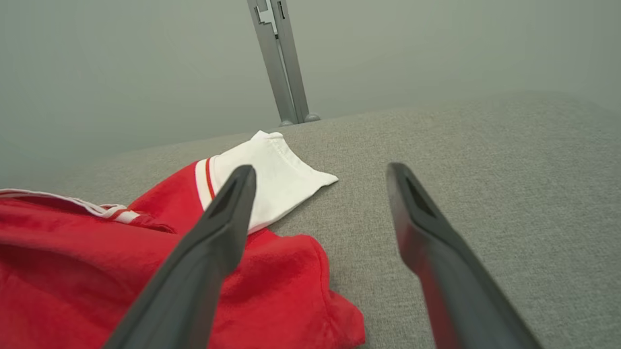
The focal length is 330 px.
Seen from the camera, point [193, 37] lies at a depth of 63.4 cm.
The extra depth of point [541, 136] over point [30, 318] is 13.0 cm.
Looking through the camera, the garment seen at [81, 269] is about 21.6 cm away.
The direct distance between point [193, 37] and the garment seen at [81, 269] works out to 54.0 cm.
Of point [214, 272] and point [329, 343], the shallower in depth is point [214, 272].
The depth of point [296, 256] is 21.7 cm.
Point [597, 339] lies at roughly 18.5 cm from the camera.
